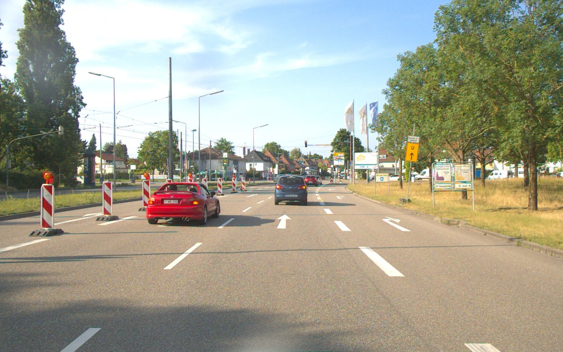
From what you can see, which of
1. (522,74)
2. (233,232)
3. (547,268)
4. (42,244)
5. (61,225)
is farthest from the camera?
(522,74)

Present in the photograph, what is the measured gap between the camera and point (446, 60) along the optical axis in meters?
19.3

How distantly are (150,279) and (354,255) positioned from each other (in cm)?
400

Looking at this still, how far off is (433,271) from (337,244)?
3.36 metres

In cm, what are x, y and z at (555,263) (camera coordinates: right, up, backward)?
(502, -152, -883)

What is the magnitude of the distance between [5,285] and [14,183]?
1906 inches

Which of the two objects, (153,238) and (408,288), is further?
(153,238)

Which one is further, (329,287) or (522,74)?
(522,74)

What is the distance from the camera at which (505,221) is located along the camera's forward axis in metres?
15.7

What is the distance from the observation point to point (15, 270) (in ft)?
25.1

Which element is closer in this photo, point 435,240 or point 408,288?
point 408,288

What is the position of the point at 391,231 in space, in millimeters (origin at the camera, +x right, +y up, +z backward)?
(3032, -1469, -13339)

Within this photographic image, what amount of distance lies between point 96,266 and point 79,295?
2.04 metres

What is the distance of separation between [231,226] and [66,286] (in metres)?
7.90

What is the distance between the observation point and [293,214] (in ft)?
61.9

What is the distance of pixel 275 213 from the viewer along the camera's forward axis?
19256mm

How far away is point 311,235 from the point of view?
484 inches

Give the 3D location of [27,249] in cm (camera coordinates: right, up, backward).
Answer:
(-509, -141, -972)

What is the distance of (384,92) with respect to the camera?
3093cm

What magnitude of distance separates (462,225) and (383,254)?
7.19 meters

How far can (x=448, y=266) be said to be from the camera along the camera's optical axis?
8.26 m

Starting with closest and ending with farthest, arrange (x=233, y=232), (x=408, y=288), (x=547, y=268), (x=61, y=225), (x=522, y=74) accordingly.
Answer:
(x=408, y=288), (x=547, y=268), (x=233, y=232), (x=61, y=225), (x=522, y=74)

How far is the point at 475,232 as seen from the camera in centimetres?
1370
